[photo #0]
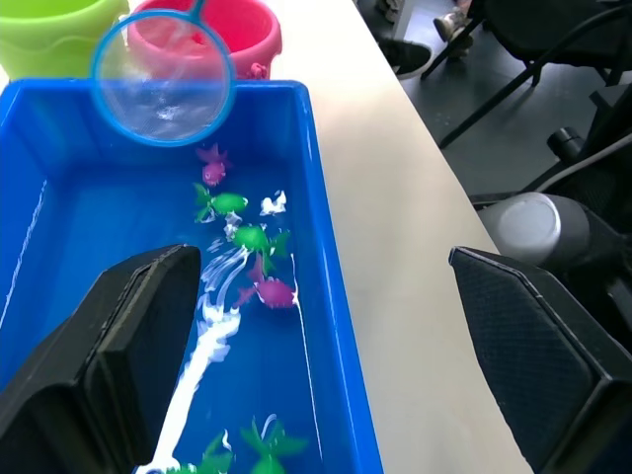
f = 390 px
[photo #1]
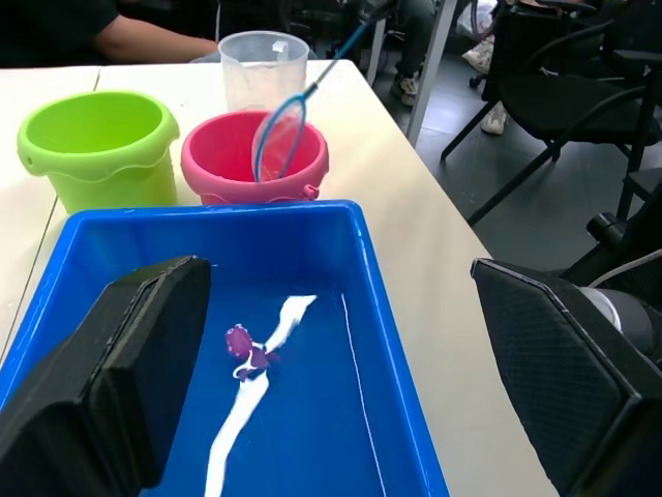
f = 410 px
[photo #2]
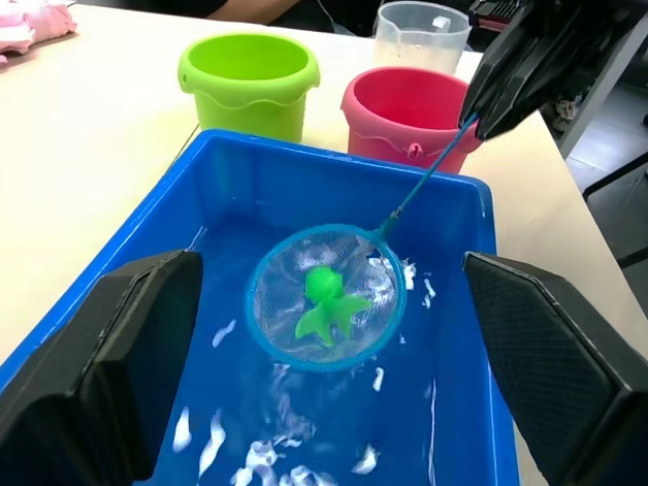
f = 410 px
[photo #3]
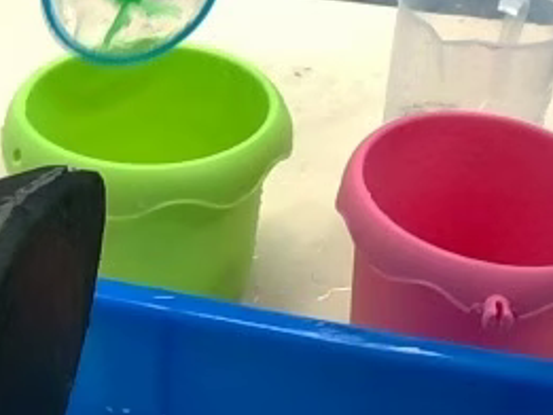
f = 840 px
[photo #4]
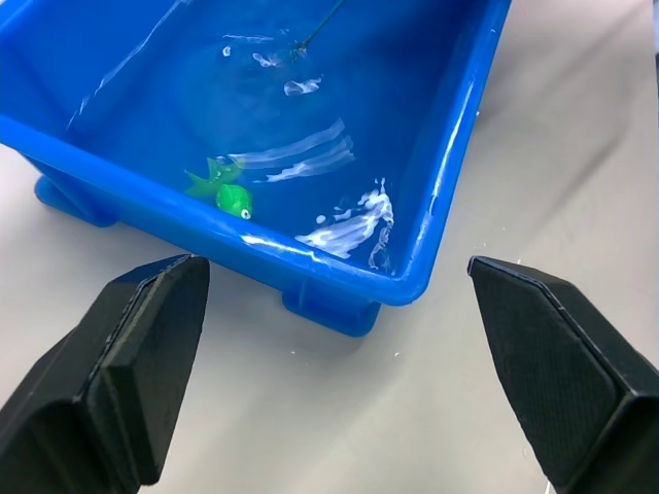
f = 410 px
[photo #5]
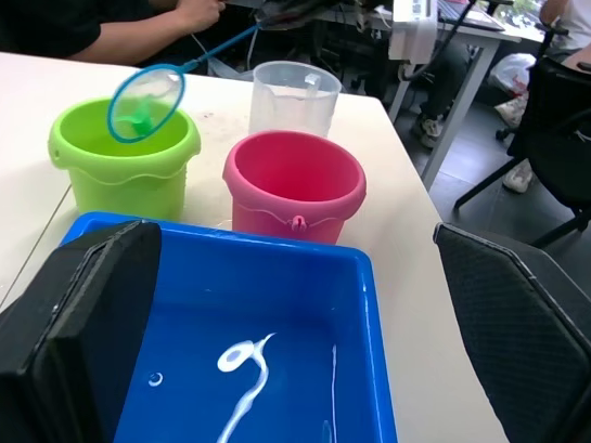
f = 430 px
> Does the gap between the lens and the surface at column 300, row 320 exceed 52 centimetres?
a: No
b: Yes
a
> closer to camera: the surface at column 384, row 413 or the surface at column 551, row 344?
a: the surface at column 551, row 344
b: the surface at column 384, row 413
a
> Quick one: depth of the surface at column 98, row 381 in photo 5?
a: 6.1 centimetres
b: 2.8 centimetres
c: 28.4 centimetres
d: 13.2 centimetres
a
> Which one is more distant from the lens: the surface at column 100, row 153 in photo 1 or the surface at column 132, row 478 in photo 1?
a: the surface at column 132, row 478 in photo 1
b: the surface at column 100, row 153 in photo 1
b
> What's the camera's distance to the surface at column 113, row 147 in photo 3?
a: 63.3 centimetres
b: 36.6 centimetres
b
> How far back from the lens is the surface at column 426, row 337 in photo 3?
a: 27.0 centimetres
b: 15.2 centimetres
a
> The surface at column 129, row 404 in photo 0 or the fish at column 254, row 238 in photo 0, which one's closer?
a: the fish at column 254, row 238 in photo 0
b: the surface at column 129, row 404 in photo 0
b
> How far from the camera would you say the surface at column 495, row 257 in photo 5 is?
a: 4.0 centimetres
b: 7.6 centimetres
b
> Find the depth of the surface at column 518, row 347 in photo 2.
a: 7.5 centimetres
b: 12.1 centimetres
a
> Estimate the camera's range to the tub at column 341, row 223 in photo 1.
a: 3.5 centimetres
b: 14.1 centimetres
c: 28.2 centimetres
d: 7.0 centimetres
c
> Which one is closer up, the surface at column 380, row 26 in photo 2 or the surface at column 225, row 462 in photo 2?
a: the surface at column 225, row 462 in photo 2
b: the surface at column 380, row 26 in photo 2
a
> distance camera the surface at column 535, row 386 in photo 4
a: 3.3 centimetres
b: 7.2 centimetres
b
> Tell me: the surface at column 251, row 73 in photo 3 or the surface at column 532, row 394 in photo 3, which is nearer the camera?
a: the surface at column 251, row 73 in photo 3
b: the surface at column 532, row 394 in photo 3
b
